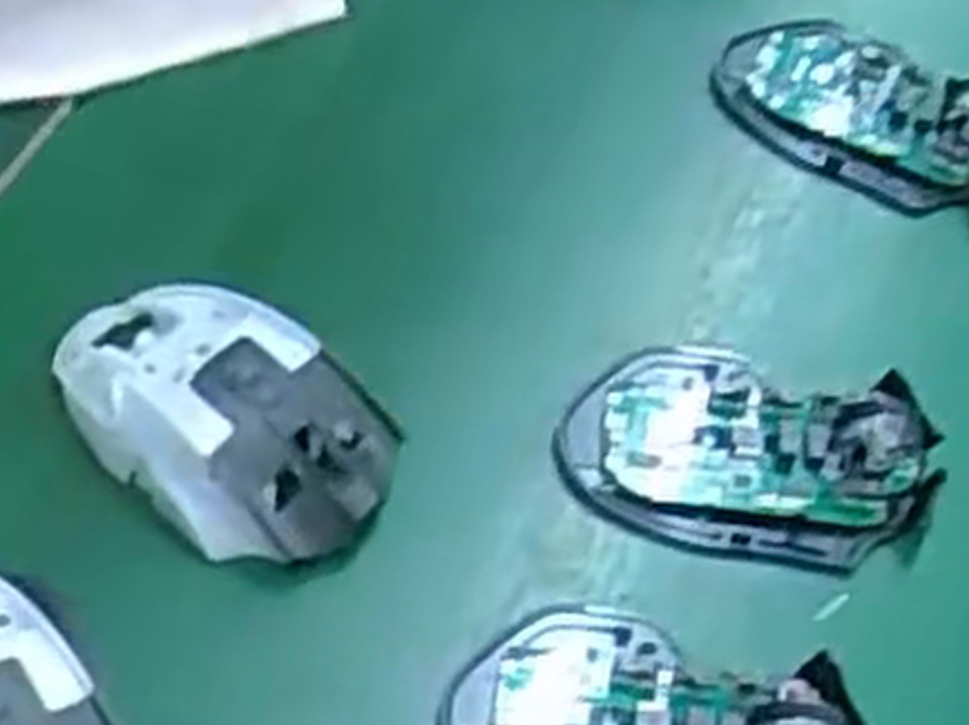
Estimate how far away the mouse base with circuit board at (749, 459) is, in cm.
55.8
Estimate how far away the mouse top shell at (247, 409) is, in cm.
54.0
